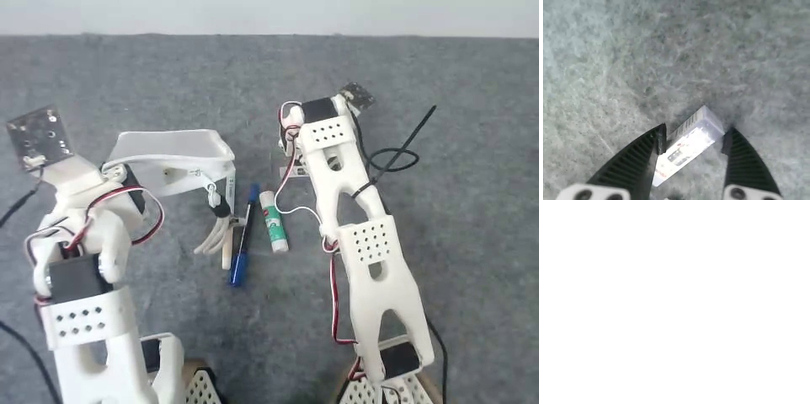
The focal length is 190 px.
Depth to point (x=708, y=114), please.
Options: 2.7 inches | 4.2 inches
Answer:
4.2 inches
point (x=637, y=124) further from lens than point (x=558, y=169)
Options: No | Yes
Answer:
No
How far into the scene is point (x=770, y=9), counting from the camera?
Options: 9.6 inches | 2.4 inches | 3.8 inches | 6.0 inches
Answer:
3.8 inches
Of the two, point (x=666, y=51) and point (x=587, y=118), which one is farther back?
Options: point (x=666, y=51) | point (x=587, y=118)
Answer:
point (x=587, y=118)
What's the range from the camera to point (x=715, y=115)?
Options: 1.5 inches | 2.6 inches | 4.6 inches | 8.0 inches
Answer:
4.6 inches
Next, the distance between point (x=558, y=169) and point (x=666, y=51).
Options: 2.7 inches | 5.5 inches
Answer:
5.5 inches
